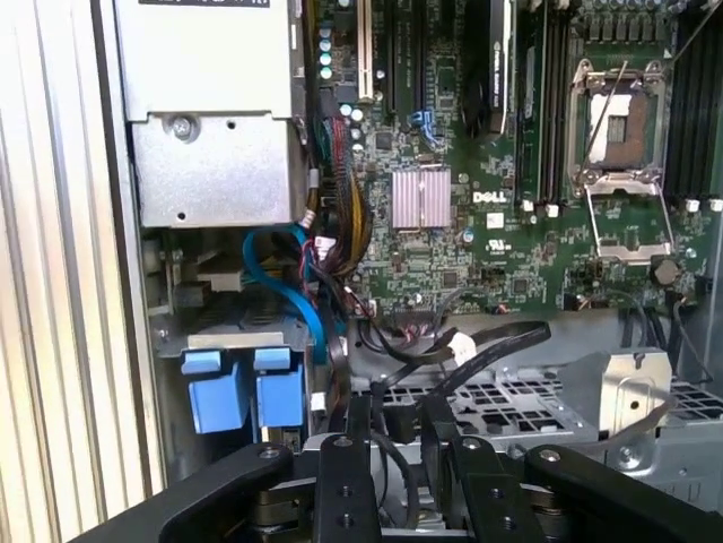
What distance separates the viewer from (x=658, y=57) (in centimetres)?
33.4

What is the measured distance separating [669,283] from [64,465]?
52.5cm

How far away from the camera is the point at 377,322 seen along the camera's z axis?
1.158 ft

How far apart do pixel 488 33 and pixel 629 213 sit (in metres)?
0.193

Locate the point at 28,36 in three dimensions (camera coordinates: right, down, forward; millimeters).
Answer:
(-238, -171, 315)

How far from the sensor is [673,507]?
8.6cm

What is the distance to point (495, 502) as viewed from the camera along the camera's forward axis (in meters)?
0.086

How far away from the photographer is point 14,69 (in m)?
0.318

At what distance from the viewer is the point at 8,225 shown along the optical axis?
33.6 cm

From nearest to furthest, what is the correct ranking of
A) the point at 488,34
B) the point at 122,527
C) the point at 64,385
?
the point at 122,527 < the point at 488,34 < the point at 64,385

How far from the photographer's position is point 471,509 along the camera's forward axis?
3.31 inches

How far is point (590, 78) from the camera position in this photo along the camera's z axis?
1.076 ft

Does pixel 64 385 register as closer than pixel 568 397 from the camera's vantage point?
No

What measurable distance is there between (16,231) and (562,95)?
16.62 inches

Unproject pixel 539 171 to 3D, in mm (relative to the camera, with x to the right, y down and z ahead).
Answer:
(125, -74, 315)

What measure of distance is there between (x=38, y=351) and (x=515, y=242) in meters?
0.389

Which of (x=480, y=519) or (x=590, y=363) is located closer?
(x=480, y=519)

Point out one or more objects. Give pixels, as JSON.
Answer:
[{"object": "blue wire", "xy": [296, 296]}]
